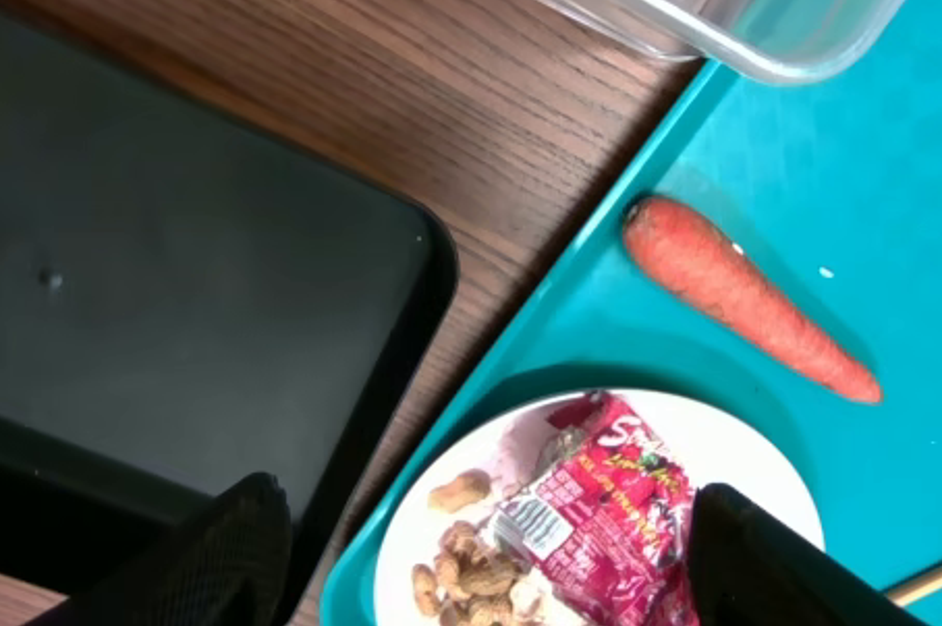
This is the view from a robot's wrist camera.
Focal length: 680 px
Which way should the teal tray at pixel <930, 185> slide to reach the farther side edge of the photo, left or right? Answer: Left
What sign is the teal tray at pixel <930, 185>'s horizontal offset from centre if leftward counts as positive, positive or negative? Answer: Negative
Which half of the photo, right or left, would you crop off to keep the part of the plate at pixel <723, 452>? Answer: Left
